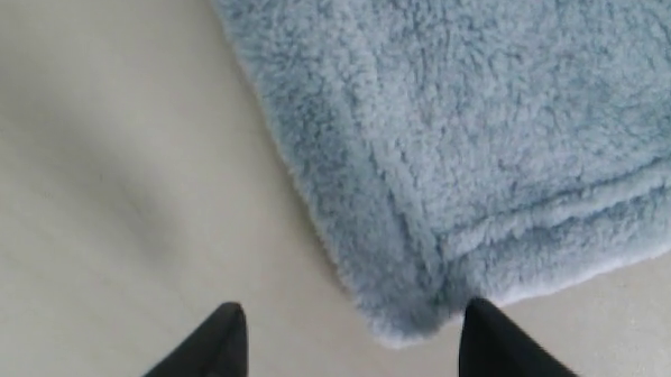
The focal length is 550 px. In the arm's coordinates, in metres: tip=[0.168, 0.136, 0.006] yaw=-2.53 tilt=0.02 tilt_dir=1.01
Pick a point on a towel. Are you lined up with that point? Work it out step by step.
Towel: at (492, 119)
Where the gripper would land: (355, 324)
Gap right in the picture ≈ 0.027 m
Gap up in the picture ≈ 0.048 m
Picture right, in the arm's axes = (cos(yaw), sin(yaw)) = (cos(-2.53), sin(-2.53)) = (-0.819, -0.574)
Picture up, in the arm's axes = (-sin(yaw), cos(yaw)) = (0.574, -0.819)
Move = gap right × picture right + gap up × picture up = 0.027 × (-0.819, -0.574) + 0.048 × (0.574, -0.819) = (0.005, -0.055) m
Goal = tip + move = (0.168, 0.136) + (0.005, -0.055) = (0.173, 0.081) m
Distance to move = √(0.005² + (-0.055)²) = 0.055 m
Lined up (within 0.02 m)? 0.055 ≥ 0.02, so no
